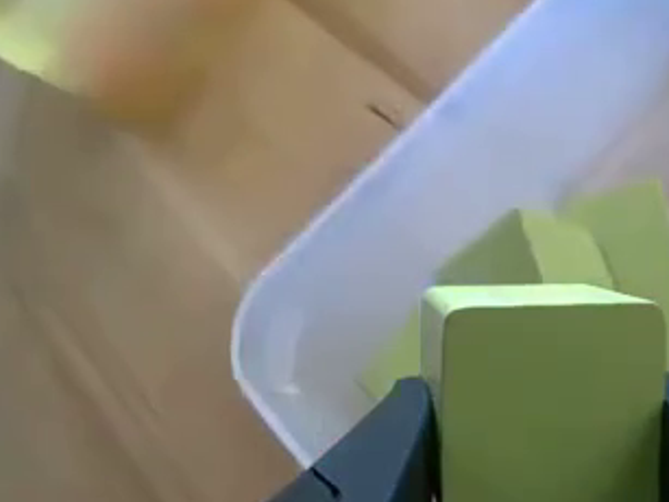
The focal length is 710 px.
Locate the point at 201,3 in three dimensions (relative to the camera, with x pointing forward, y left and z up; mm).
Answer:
(292, 49, 95)

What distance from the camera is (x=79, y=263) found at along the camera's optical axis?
0.963 feet

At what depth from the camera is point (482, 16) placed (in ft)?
0.84

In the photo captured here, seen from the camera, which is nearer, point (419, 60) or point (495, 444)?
point (495, 444)

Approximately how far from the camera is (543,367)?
84mm

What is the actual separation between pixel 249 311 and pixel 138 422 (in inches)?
4.44

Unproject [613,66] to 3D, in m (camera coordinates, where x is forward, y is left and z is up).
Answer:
(0.190, -0.078, 0.052)

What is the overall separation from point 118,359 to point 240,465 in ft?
0.22

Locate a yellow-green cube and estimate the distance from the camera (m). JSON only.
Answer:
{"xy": [545, 404], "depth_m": 0.084}

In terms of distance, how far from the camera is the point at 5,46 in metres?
0.26

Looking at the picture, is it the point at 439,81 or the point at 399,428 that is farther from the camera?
the point at 439,81

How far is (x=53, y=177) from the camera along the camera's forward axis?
1.054 ft

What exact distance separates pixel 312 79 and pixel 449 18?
57mm

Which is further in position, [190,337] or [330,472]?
[190,337]

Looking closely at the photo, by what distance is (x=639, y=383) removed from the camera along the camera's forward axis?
0.273 ft

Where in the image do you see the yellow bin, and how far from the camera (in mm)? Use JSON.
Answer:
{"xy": [129, 1], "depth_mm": 273}

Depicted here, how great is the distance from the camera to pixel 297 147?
26.8 cm

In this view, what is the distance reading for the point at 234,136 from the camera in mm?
285
